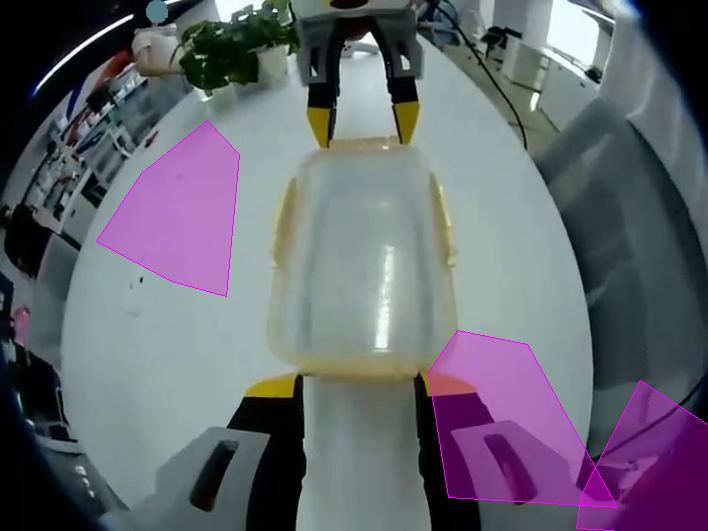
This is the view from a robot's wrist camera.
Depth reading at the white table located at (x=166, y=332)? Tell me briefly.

It's about 203 millimeters away.

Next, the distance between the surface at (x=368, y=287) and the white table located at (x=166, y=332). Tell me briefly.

Somewhere around 249 millimeters.

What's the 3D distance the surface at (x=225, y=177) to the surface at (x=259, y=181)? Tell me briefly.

That's roughly 76 millimeters.

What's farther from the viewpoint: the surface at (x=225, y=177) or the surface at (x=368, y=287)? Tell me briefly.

That's the surface at (x=225, y=177).

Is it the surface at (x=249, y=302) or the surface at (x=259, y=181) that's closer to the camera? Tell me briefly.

The surface at (x=249, y=302) is closer.

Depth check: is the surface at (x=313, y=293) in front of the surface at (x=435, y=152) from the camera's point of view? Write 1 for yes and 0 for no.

1

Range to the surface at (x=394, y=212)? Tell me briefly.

Looks like 236 millimeters.

